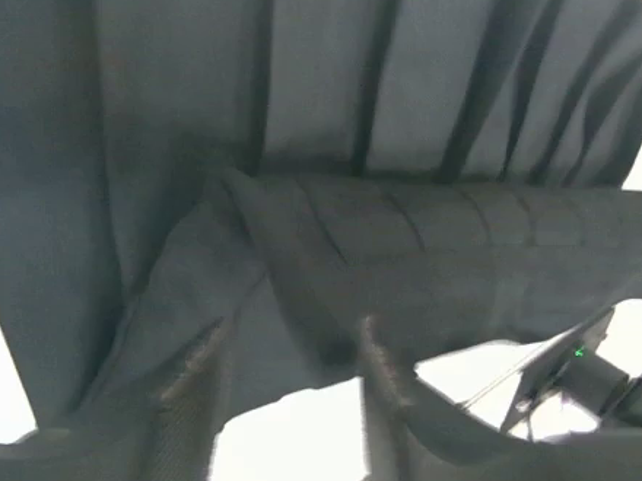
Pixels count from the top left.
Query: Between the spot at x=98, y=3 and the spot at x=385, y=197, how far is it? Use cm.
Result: 14.4 centimeters
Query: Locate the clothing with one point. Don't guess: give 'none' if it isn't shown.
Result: x=358, y=127
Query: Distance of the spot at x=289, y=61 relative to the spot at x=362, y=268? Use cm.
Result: 8.7 centimeters
